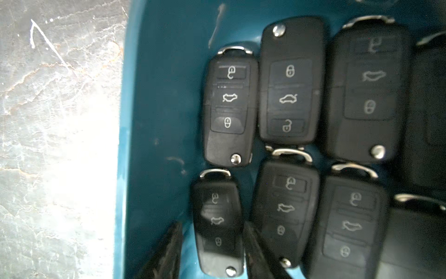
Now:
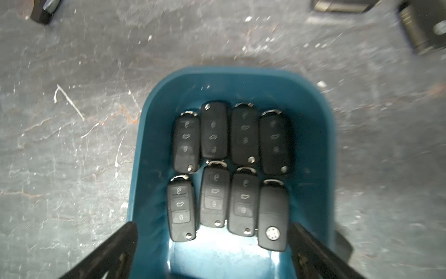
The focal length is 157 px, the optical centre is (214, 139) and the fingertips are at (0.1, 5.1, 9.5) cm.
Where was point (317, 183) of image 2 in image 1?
out of view
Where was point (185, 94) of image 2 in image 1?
[224, 6]
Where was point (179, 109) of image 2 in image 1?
[216, 41]
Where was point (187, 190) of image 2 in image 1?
[229, 198]
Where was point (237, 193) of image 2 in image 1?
[334, 217]
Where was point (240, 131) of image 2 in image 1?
[358, 85]
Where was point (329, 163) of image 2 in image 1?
out of view
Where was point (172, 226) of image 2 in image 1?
[203, 251]
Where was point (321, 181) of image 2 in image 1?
out of view
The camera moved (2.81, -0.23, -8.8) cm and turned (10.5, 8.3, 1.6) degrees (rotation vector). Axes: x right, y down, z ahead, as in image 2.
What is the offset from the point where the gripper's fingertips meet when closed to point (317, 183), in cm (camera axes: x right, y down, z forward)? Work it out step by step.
Match in image 1: out of view, so can't triangulate
Depth ≈ 13.2 cm
Right of the camera ≈ 8.7 cm
Down from the camera ≈ 3.5 cm
Offset = (right, down, depth) - fingertips = (8.7, 3.5, 13.2) - (0.1, 5.1, 9.5) = (8.6, -1.6, 3.7) cm
Between the fingers? no
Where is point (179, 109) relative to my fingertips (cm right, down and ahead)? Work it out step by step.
Match in image 1: (216, 41)
Lens distortion: small
With the camera's turn undone = (216, 41) rotated by (-10.5, -8.3, -1.6) degrees = (192, 77)
Parallax in y = 77 - 109 = -32 px
Pixels from centre = 77 - 139 = -62 px
Depth = (focal length * move down - pixels from centre * move ahead) / parallax = (157 * (-0.23) - (-62) * (-8.8)) / (-32) = (-36.11 - 545.6) / (-32) = -581.71 / (-32) = 18.2 cm
Right of the camera ≈ -4.0 cm
Down from the camera ≈ -3.3 cm
Offset = (right, down, depth) - fingertips = (-4.0, -3.3, 18.2) - (0.1, 5.1, 9.5) = (-4.1, -8.4, 8.7) cm
Between the fingers? no
